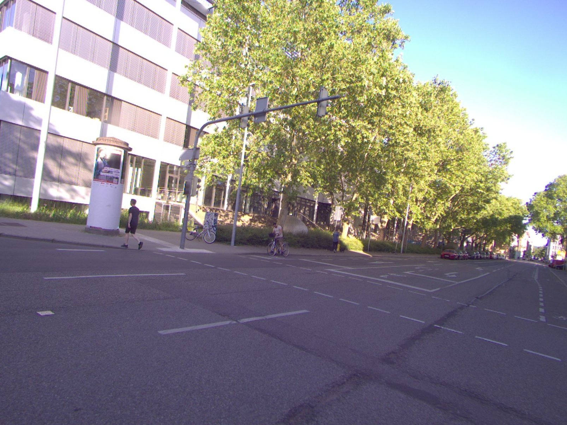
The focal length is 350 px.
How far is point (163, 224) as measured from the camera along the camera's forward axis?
23519 millimetres

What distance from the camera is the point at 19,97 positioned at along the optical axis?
21.1 metres

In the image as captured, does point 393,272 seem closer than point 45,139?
Yes

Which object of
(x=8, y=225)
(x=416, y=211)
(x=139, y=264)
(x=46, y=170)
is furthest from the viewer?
(x=416, y=211)

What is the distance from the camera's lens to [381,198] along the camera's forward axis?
34463 millimetres

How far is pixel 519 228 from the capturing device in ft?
263

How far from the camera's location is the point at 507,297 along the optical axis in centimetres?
1364

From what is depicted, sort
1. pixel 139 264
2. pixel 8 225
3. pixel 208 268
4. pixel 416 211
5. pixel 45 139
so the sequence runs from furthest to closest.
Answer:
pixel 416 211, pixel 45 139, pixel 8 225, pixel 208 268, pixel 139 264

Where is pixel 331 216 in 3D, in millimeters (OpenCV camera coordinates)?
(7006, 536, 51754)

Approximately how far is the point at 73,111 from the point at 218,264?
1967 cm

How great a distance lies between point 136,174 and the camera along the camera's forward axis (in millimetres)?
28754

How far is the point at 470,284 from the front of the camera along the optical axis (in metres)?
16.4

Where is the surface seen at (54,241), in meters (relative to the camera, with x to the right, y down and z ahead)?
(-7.83, 0.95, 11.58)

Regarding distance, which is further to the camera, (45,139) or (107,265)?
(45,139)

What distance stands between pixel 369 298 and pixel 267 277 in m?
2.83

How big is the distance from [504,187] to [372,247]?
24.0 meters

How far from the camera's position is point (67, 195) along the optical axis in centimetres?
2372

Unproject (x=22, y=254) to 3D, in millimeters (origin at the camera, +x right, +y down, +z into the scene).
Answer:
(-6389, 990, 8247)

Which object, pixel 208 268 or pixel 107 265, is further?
pixel 208 268

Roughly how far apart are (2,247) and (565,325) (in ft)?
49.7

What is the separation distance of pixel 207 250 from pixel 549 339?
12.2 meters

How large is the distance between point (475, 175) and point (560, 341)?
1806 inches

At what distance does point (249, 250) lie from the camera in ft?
59.6
